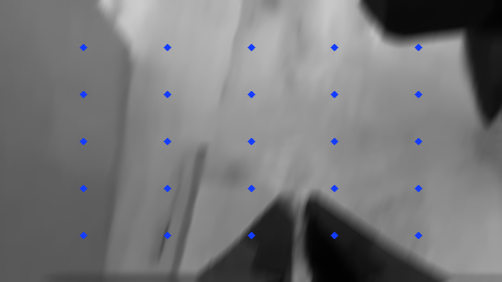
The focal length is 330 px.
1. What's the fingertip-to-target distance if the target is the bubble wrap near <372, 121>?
I estimate 18.4 cm.
